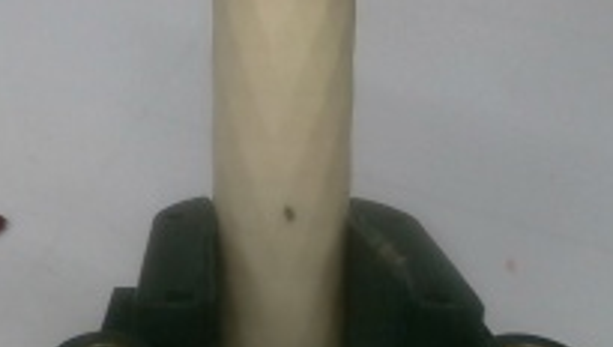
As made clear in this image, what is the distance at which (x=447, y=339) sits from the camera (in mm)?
76

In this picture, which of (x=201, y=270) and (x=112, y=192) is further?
(x=112, y=192)

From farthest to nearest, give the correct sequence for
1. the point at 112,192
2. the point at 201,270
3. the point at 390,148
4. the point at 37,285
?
the point at 390,148, the point at 112,192, the point at 37,285, the point at 201,270

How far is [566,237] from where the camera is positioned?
8.53 inches

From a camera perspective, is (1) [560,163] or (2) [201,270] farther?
(1) [560,163]

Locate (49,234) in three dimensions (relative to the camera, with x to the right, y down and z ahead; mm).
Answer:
(-84, 20, 203)

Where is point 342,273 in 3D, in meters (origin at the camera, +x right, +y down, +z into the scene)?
(0.005, 0.015, 0.094)

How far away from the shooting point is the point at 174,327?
0.073 m

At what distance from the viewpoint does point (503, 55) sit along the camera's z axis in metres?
0.271

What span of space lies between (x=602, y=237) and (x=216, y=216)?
0.534 feet

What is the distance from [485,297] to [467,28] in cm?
12.6

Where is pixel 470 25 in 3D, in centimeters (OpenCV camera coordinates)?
(6.6, -6.0, 28.2)

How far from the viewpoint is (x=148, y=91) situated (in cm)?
24.8

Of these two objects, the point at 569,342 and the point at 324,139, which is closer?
the point at 324,139

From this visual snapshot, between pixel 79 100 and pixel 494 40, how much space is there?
0.166m

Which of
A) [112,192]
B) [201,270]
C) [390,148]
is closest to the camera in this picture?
[201,270]

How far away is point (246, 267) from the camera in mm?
90

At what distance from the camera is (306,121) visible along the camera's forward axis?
0.089 metres

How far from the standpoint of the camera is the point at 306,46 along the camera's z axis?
8.8 centimetres

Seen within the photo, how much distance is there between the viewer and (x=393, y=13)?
0.933 ft

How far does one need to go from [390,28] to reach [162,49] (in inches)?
3.67

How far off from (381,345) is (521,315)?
12.9 cm

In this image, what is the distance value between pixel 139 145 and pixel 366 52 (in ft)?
0.323
